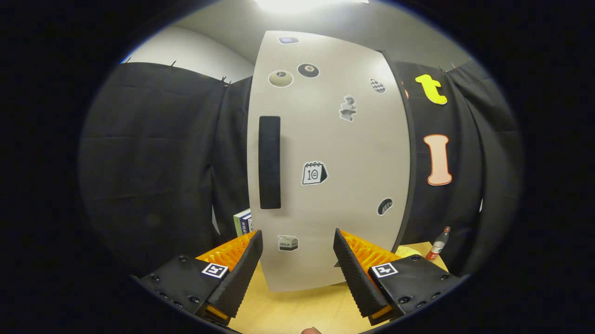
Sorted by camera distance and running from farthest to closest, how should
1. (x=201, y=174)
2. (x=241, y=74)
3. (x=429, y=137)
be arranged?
1. (x=241, y=74)
2. (x=201, y=174)
3. (x=429, y=137)

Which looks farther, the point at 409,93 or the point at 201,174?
the point at 201,174

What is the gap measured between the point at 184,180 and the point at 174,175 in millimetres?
74

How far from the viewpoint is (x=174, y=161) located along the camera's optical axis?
642 millimetres

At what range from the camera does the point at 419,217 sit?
0.596m

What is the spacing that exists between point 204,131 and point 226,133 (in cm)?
17.1

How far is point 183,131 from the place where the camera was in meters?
0.684

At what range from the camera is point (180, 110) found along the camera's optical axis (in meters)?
0.636

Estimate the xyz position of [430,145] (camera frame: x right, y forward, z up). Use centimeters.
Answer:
(64.6, 55.4, 16.0)

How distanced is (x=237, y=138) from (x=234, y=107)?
237 millimetres

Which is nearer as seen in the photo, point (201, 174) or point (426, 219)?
point (426, 219)

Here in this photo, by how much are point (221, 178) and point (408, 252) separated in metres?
1.068

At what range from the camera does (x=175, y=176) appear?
652mm

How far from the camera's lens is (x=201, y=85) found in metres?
0.723

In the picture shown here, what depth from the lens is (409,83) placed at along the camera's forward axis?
0.557 metres

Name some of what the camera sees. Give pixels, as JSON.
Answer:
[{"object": "wooden table", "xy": [297, 311]}, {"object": "red label", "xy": [438, 244]}, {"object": "shoe cabinet door", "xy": [335, 152]}]

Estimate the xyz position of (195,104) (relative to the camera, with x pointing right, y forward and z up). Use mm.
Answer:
(-706, 728, 523)

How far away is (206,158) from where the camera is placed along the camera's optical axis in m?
0.802
